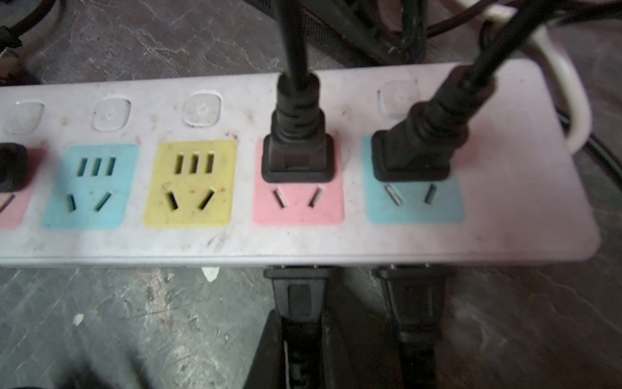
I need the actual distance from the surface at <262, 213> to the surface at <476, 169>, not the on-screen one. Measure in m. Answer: approximately 0.077 m
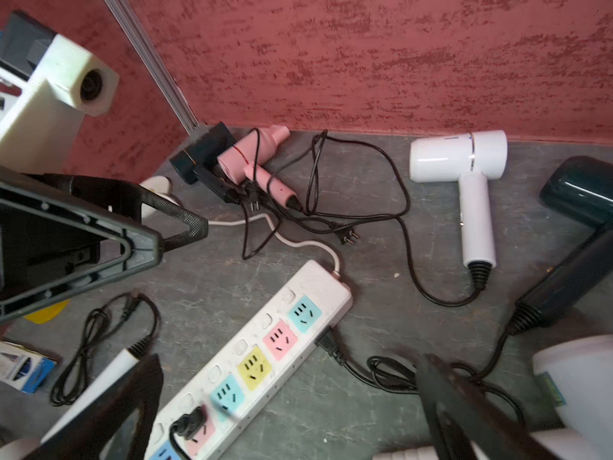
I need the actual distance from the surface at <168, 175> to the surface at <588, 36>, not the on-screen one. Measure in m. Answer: approximately 0.782 m
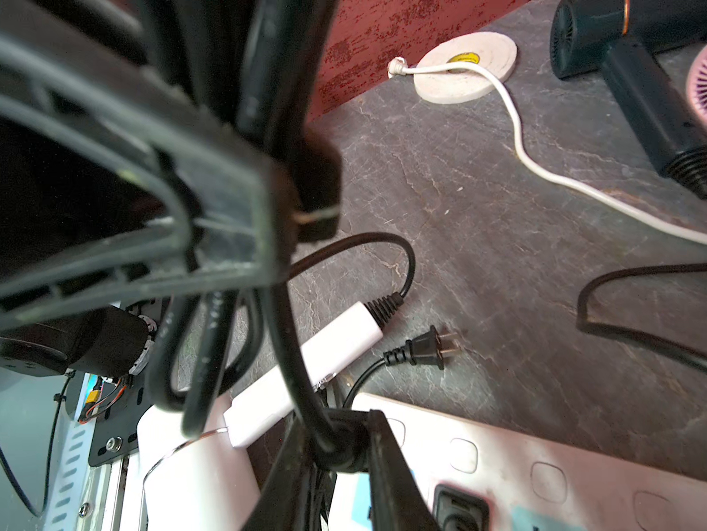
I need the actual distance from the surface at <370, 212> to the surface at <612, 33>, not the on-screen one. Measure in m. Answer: approximately 0.267 m
